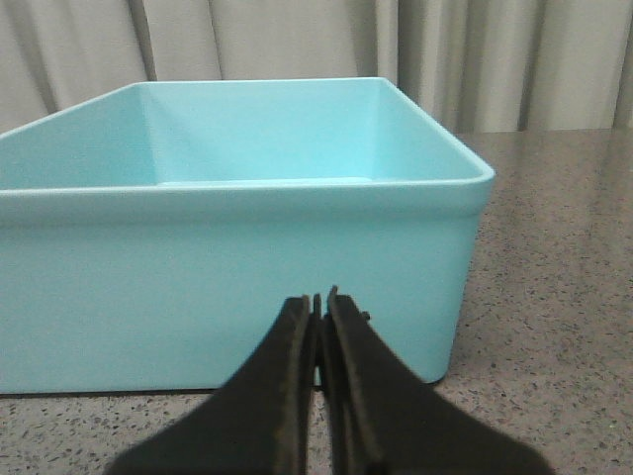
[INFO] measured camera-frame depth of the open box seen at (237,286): 19.5 cm
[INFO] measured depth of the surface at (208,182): 49.0 cm
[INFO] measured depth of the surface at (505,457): 5.7 cm
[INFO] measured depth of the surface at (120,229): 18.2 cm
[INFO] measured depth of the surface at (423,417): 6.7 cm
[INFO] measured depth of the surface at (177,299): 19.7 cm
